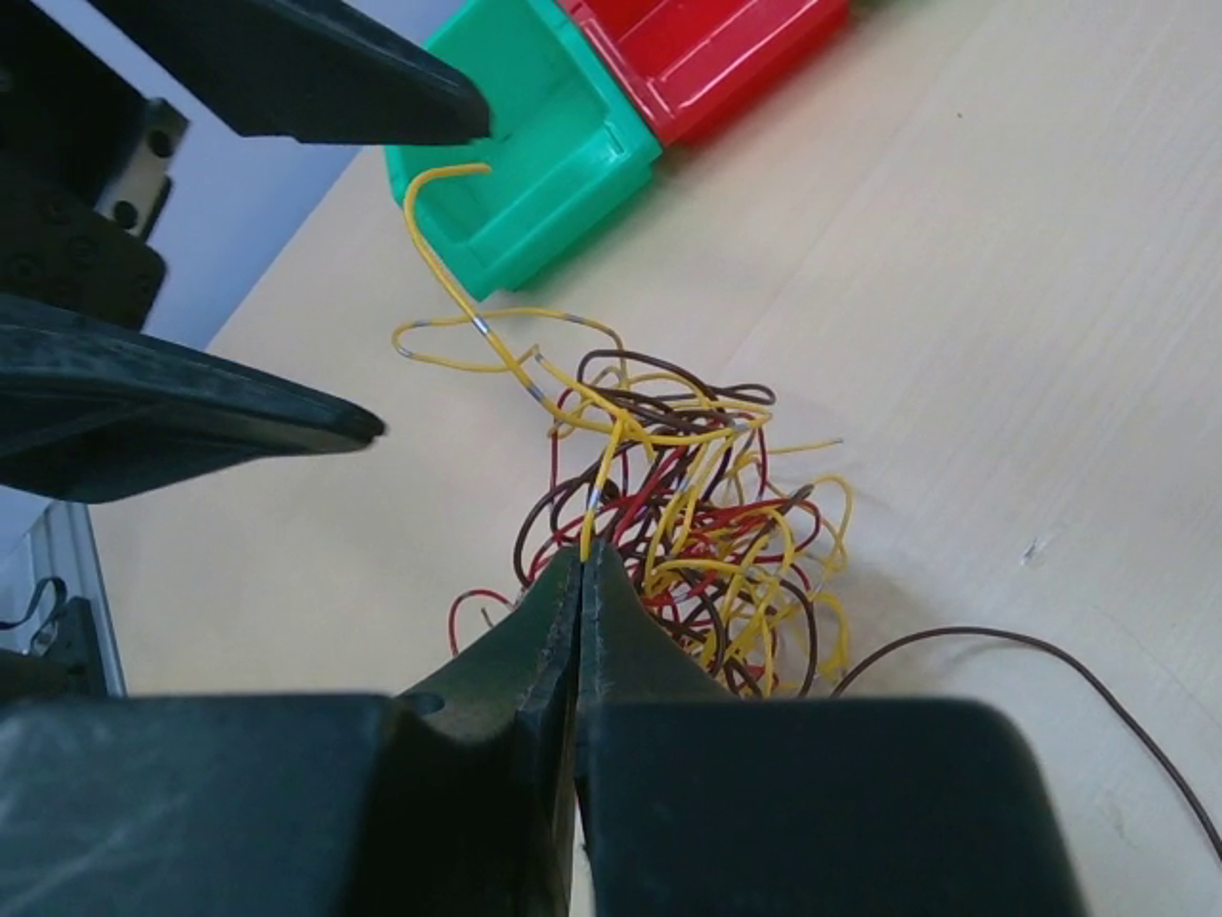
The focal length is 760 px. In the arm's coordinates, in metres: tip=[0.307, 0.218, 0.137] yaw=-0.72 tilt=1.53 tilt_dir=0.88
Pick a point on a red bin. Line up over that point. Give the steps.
Red bin: at (690, 58)
Going straight down, the gripper lands at: (800, 720)
Offset right in the image ≈ 0.016 m, after correcting for the viewing angle (in raw pixels, the point is left of the landing spot)
Offset up in the image ≈ 0.285 m
Image right, in the arm's axes = (cos(yaw), sin(yaw)) = (cos(-0.72), sin(-0.72)) = (0.752, -0.659)
Image up, in the arm's axes = (-sin(yaw), cos(yaw)) = (0.659, 0.752)
Move = offset right · image right + offset up · image up = 0.016 · (0.752, -0.659) + 0.285 · (0.659, 0.752) = (0.200, 0.204) m
New position = tip + move = (0.307, 0.218) + (0.200, 0.204) = (0.507, 0.422) m
Length of the move = √(0.200² + 0.204²) = 0.286 m
Lined up to begin with (within 0.02 m)? 0.286 ≥ 0.02, so no
